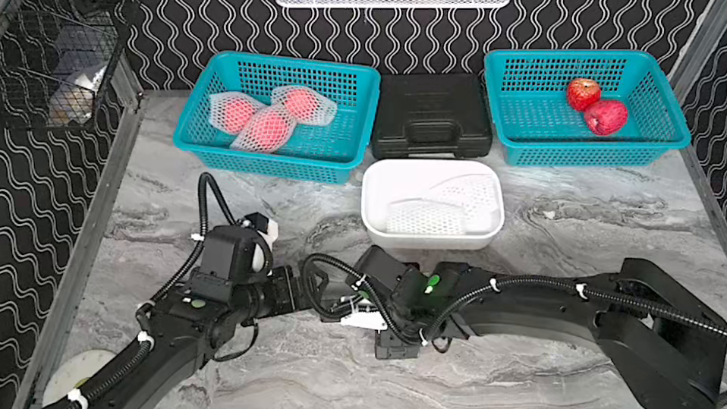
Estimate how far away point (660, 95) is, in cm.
110.2
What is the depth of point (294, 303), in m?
0.772
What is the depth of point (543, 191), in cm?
107.4
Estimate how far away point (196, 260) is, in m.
0.690
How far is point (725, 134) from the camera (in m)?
1.085
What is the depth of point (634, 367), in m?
0.464
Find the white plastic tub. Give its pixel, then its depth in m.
(412, 203), 0.983 m
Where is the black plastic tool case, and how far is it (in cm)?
(419, 116), 111.4 cm
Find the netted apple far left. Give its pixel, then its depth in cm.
(230, 109), 109.9 cm
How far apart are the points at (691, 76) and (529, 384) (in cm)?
74.8
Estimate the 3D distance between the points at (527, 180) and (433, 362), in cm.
40.3
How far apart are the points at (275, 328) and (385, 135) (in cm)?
40.0
